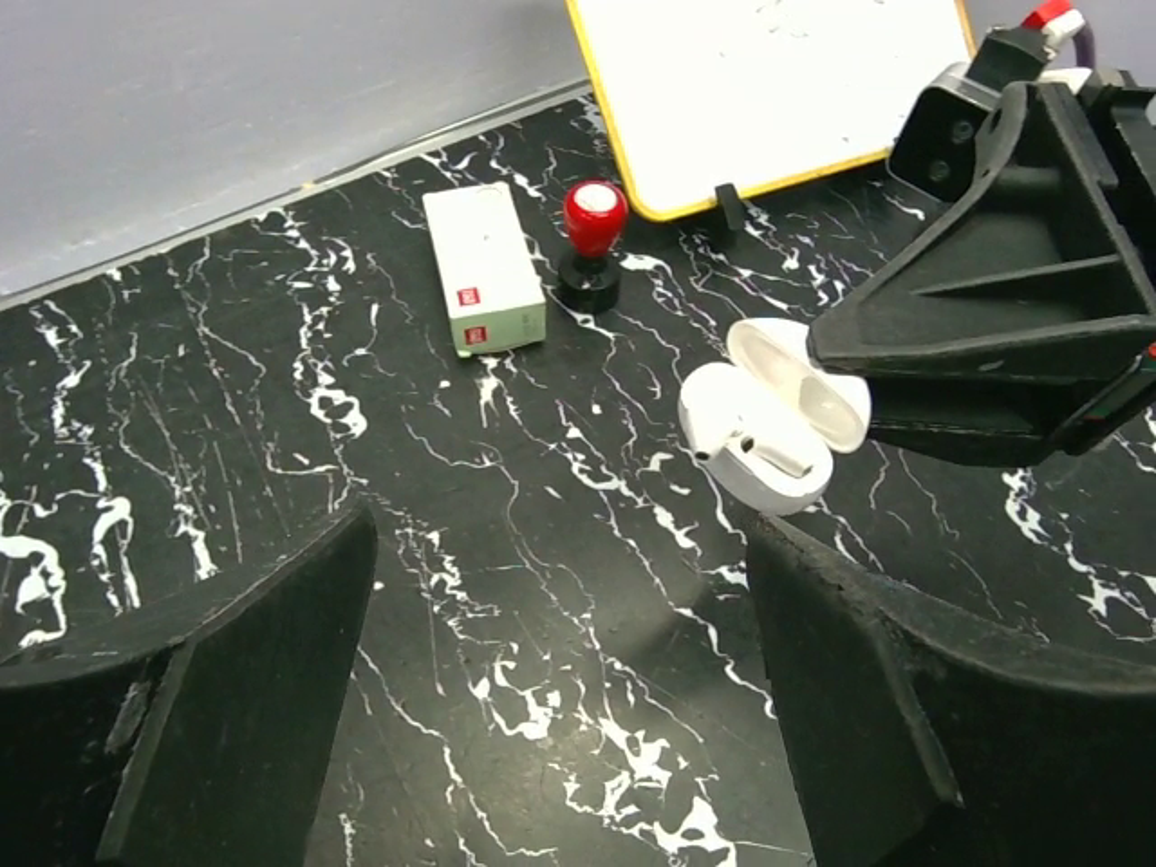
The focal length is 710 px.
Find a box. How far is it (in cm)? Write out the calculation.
Location: (483, 271)
Edges: (441, 278), (529, 258)
Span in the image = sqrt((529 - 441)**2 + (278 - 258)**2) = 90 px
Physical span ~ 5.3 cm
Distance from the camera = focal length * physical span / span in the image = 710 * 5.3 / 90 = 41.8 cm
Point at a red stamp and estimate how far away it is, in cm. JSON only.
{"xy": [593, 235], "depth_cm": 40.1}
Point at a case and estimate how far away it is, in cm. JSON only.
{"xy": [761, 434], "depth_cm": 18.9}
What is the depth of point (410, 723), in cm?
32.2
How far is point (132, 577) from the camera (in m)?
0.354
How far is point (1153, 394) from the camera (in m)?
0.189
